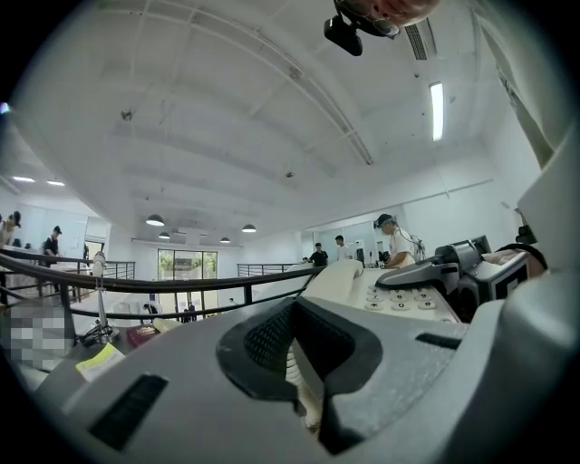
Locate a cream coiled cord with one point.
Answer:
[304,395]

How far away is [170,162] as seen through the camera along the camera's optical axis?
111.27 inches

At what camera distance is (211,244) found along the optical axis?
6986 millimetres

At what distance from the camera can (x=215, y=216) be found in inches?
245.60

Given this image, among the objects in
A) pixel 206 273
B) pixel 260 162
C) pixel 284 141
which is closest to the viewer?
pixel 284 141

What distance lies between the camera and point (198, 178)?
12.396ft

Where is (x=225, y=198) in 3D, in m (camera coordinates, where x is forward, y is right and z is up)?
(5.050, -2.616, 1.289)

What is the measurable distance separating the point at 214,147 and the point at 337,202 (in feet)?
12.09

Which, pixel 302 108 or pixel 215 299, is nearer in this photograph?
pixel 302 108

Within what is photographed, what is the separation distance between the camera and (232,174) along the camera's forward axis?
388.5 centimetres

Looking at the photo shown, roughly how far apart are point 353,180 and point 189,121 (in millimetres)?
4271

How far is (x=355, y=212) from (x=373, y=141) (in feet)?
6.11

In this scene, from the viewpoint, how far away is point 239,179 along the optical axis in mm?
4190

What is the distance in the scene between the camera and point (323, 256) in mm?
4230

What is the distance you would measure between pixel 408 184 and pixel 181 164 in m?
5.96

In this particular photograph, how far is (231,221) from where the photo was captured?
691.2 centimetres

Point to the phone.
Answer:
(362, 277)

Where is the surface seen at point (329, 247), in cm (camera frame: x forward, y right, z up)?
(612.0, 175.9, -76.3)

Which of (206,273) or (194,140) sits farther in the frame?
(206,273)
